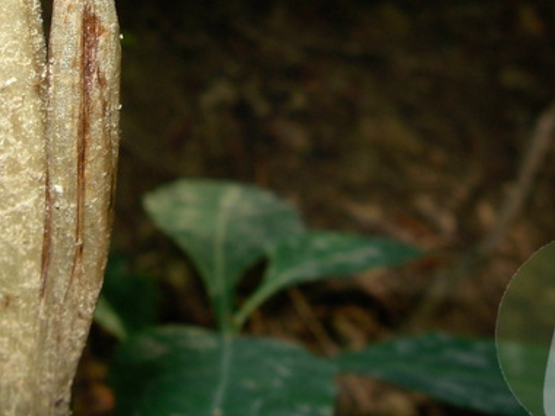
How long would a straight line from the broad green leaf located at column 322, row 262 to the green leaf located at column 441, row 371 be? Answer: Straight line: 0.031 meters.
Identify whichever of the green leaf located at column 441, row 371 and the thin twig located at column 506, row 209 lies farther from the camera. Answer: The thin twig.
